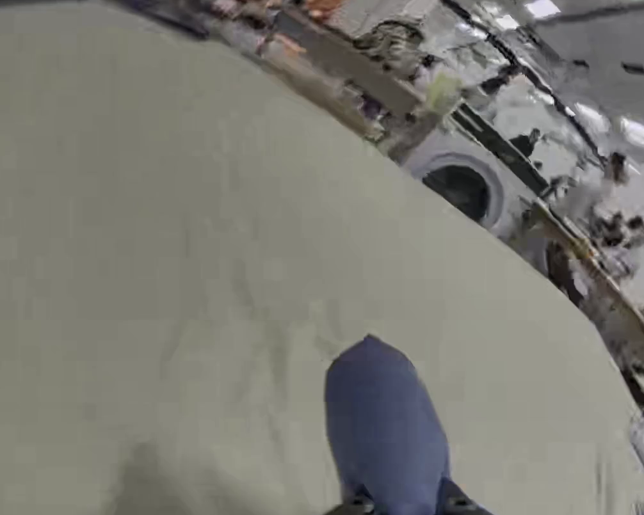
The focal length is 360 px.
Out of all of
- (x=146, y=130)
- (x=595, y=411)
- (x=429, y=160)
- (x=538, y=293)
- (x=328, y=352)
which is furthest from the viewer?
(x=429, y=160)

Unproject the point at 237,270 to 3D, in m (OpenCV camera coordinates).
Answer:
(-0.080, 0.010, 0.340)

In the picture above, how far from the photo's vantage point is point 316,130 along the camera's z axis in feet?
2.694

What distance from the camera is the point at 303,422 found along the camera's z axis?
0.848ft

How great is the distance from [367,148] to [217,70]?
0.448m

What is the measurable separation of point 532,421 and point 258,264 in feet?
1.441

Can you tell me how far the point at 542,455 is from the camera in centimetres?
38.0

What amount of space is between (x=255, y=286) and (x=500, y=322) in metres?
0.497

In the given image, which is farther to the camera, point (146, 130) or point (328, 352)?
point (146, 130)

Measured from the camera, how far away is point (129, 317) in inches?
9.61

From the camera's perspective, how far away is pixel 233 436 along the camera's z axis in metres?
0.223

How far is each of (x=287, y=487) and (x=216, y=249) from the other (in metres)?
0.218

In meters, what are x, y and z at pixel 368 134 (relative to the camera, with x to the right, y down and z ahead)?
(0.208, -0.619, 1.762)

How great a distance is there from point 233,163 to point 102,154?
0.178 m

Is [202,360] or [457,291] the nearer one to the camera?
[202,360]

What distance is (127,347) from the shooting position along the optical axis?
22.8 cm

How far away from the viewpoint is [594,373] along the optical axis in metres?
0.774

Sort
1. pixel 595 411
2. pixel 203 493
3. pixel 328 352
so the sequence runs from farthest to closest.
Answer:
pixel 595 411 → pixel 328 352 → pixel 203 493

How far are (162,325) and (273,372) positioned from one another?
9.4 centimetres

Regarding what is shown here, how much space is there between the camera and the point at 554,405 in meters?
0.505

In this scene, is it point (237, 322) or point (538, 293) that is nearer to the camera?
point (237, 322)

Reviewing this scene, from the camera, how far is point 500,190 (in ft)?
4.985

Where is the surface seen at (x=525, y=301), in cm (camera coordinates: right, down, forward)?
(51.8, 10.2, 82.6)
